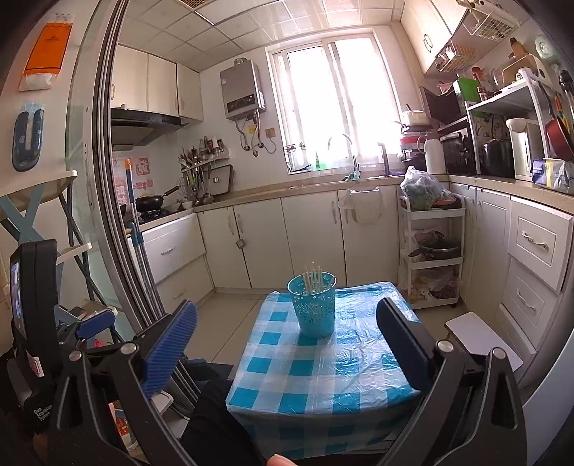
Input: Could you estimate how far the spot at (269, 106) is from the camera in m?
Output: About 1.73 metres from the camera.
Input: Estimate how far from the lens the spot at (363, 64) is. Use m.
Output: Estimated at 1.45 metres.
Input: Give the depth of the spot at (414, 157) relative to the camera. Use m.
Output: About 1.38 metres from the camera.
